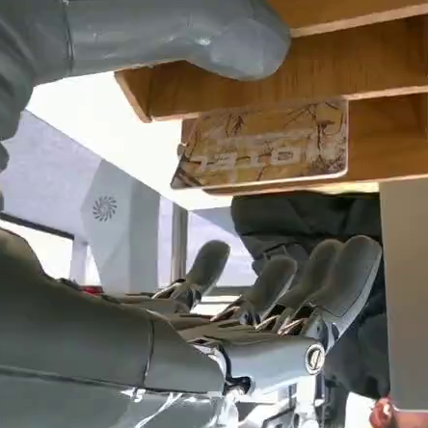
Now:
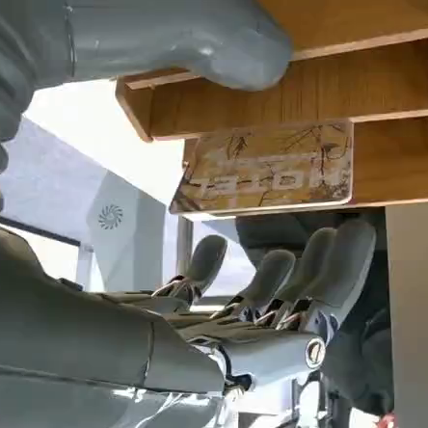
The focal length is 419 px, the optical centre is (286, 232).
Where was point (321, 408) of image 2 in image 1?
[318, 396]
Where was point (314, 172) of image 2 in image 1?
[311, 147]
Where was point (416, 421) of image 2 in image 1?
[412, 398]
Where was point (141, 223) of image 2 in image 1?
[135, 215]
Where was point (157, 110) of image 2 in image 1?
[156, 90]
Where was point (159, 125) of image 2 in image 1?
[158, 106]
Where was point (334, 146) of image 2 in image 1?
[329, 122]
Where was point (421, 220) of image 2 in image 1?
[415, 203]
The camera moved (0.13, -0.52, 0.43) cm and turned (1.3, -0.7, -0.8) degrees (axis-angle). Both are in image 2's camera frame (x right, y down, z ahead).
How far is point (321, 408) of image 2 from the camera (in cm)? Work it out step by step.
Same point in image 1: (318, 396)
Lens distortion: small
Without the rotation = (318, 396) rotated by (-1.3, 0.7, 0.8) degrees = (321, 408)
Disparity in x = 321 - 321 = 0 px, too small to triangulate
Depth by eye ≈ 184.1 cm
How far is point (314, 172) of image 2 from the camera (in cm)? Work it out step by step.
Same point in image 1: (311, 147)
Lens distortion: small
Without the rotation = (311, 147) rotated by (-1.3, 0.7, 0.8) degrees = (317, 157)
Disparity in y = 157 - 172 = -15 px
Pixels from centre = 157 - 232 = -75 px
Depth = (focal length × move down - pixels from centre × move ahead) / disparity = (419 × (-0.52) - (-75) × 0.43) / (-15) = (-217.88 - (-32.25)) / (-15) = -185.63 / (-15) = 12.4 cm
